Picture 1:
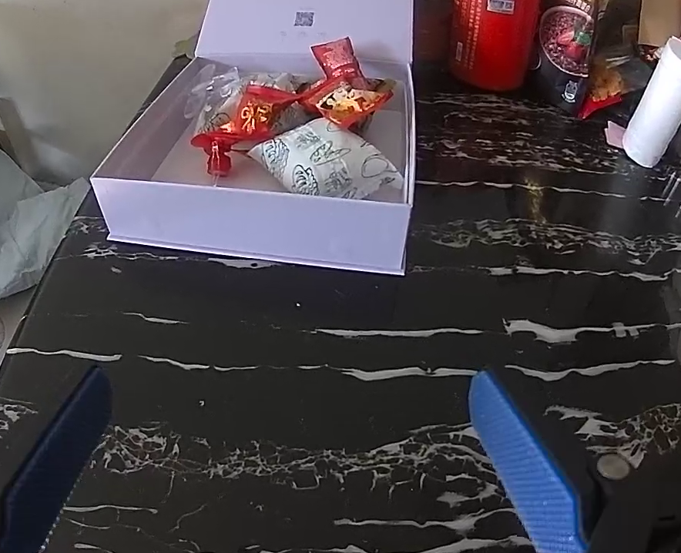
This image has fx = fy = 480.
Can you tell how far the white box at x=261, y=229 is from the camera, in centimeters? 30.7 cm
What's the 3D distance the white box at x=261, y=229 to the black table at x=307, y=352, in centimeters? 8.7 cm
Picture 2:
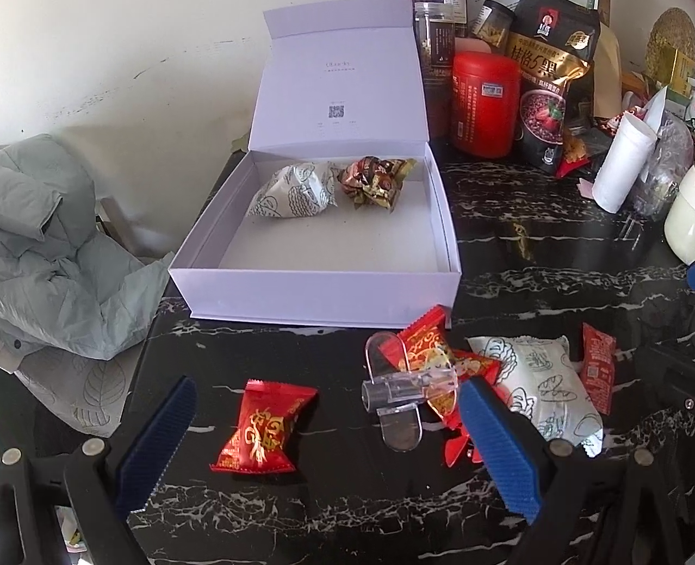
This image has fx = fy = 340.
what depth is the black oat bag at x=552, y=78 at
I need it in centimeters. 34.2 cm
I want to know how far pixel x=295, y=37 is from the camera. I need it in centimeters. 41.3 cm
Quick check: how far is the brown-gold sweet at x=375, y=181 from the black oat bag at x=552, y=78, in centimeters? 32.5 cm
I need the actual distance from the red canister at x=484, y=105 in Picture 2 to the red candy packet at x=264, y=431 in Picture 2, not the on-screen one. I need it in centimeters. 45.6 cm
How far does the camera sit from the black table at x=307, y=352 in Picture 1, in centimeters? 28.0 cm
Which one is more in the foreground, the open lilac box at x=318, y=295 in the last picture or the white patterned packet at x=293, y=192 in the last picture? the open lilac box
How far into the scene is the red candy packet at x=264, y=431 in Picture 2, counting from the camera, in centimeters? 18.0 cm
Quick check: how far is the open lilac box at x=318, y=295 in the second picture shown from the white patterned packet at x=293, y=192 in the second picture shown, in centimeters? 14.8 cm
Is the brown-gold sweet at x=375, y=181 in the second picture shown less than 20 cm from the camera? no
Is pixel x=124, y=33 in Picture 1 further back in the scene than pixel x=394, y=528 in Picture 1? yes
